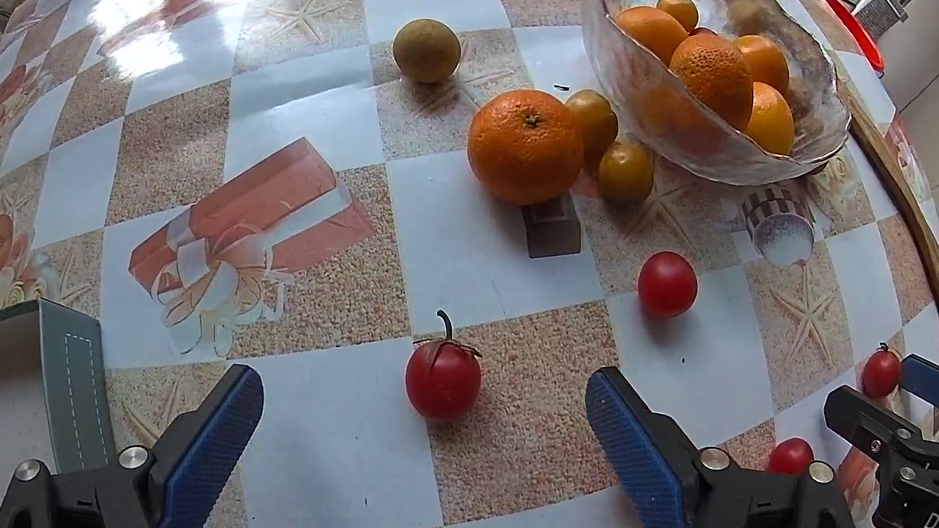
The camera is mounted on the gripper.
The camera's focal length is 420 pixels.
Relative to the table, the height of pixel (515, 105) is 3.1 centimeters.
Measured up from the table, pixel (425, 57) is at 1.6 centimeters.
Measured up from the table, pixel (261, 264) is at 0.0 centimeters.
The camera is 13.5 centimeters above the table.
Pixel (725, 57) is 5.8 centimeters above the table.
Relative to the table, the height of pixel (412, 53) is 1.7 centimeters.
